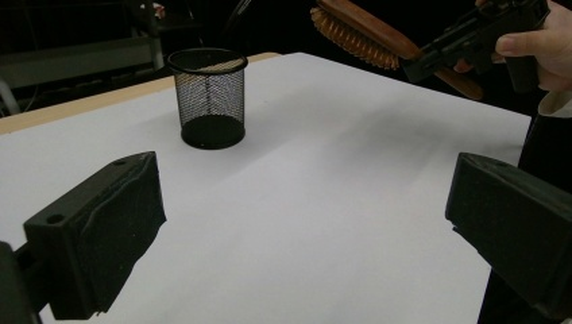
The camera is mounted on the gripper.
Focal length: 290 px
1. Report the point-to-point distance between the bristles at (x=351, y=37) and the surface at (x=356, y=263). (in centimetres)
Approximately 24.9 centimetres
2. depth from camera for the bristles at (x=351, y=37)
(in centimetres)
Approximately 33.8 centimetres
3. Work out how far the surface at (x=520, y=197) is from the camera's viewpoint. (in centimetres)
Approximately 7.0 centimetres
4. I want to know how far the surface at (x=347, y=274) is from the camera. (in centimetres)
Approximately 23.6 centimetres
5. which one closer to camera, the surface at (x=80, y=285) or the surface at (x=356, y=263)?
The surface at (x=80, y=285)
